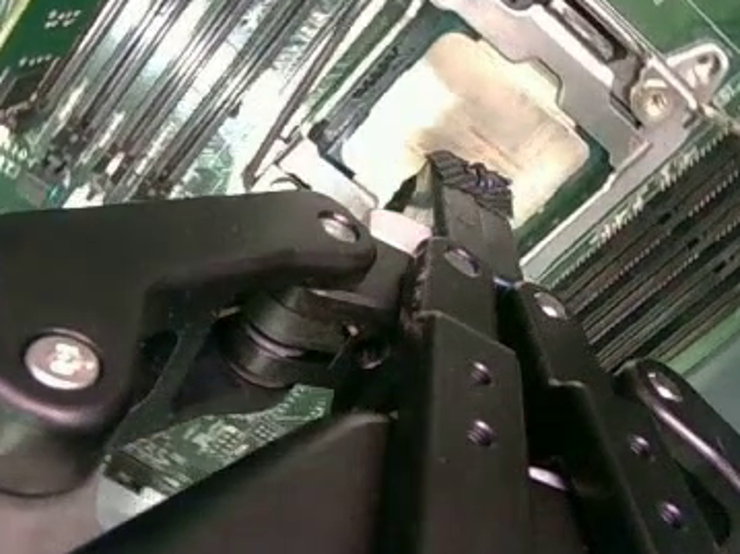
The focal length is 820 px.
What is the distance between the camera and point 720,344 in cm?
21.0

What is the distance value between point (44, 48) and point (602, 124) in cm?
11.4

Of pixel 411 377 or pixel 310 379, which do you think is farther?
pixel 310 379

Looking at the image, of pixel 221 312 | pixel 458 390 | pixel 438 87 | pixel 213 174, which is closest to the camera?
pixel 458 390

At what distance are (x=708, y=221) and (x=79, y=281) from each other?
15.6 centimetres

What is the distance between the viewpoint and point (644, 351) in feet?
0.69

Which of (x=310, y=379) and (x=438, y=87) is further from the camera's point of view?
(x=438, y=87)

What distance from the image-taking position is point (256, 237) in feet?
0.34

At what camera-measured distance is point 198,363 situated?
10.5 centimetres

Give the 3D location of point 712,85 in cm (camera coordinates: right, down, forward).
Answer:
(7.4, -4.2, 17.3)

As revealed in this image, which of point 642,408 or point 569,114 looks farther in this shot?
point 569,114

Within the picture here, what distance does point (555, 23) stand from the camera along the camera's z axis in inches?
6.42

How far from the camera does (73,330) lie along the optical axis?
7.2cm

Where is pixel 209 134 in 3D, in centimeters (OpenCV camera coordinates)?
(-3.6, -3.2, 18.4)

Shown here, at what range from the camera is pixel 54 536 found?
0.220 ft

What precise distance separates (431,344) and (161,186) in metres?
0.12

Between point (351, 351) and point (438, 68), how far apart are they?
3.01 inches

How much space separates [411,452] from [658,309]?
0.14 m

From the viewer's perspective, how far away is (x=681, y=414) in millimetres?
112

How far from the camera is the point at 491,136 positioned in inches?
6.88

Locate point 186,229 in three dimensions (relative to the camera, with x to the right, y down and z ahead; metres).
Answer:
(-0.021, -0.006, 0.096)

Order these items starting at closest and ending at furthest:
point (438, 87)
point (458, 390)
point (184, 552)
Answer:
point (184, 552), point (458, 390), point (438, 87)
